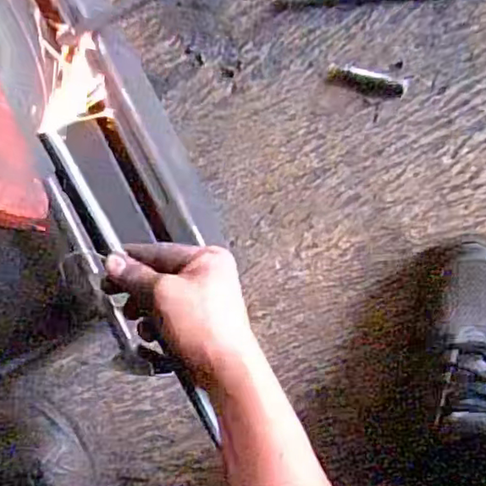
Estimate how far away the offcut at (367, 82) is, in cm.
54.3
